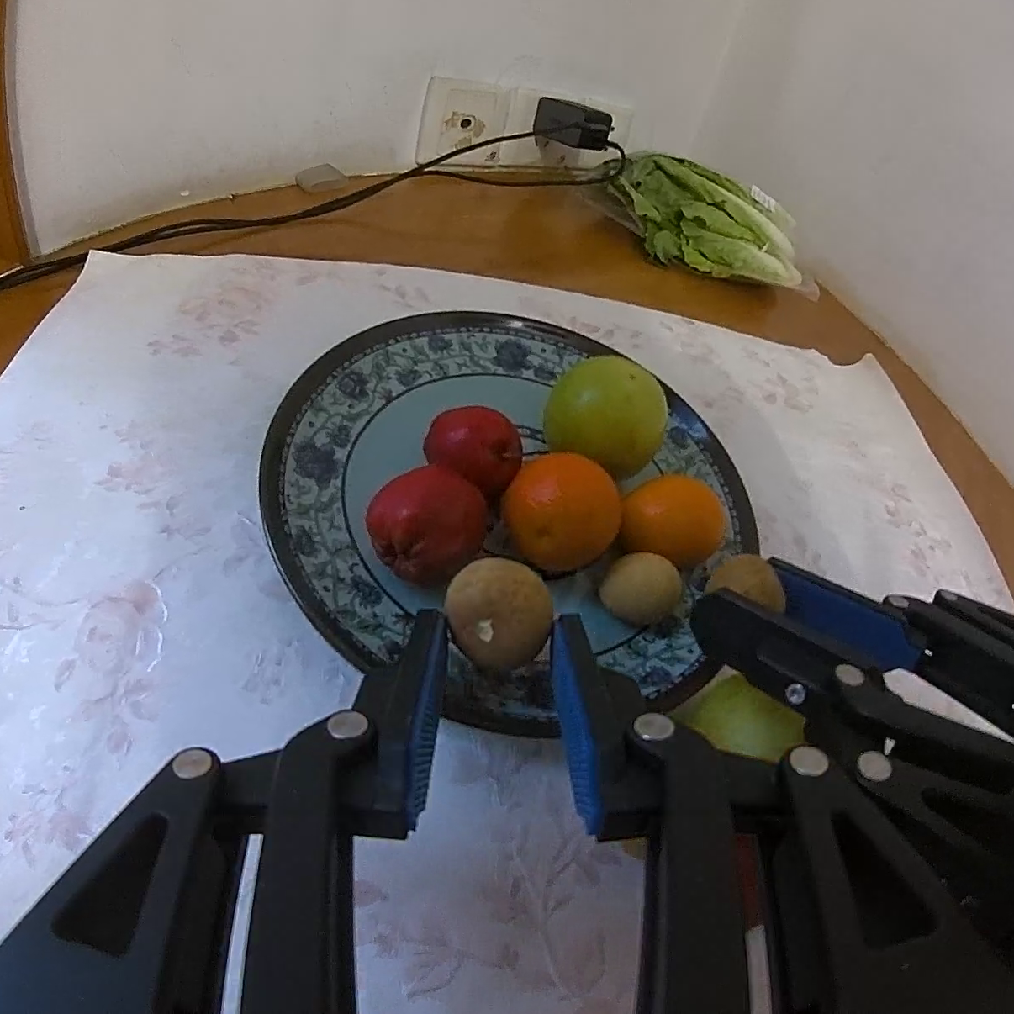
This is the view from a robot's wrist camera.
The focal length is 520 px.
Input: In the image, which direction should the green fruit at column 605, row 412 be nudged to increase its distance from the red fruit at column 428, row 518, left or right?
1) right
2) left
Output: 1) right
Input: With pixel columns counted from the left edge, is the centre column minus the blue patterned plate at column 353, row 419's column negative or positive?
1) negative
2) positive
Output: 2) positive
